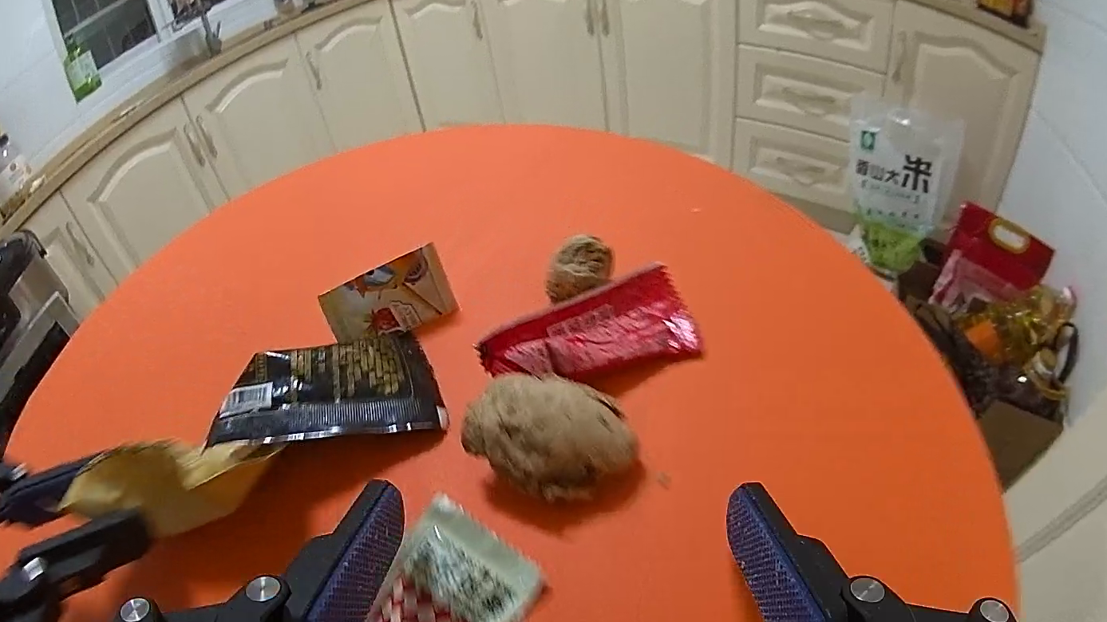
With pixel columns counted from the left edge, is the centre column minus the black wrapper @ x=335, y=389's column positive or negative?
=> positive
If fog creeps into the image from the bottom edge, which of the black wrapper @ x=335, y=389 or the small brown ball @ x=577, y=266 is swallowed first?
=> the black wrapper
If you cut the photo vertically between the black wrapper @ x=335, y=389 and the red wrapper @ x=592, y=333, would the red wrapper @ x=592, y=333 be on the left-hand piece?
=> no
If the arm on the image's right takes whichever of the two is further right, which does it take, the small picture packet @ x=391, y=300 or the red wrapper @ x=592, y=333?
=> the red wrapper
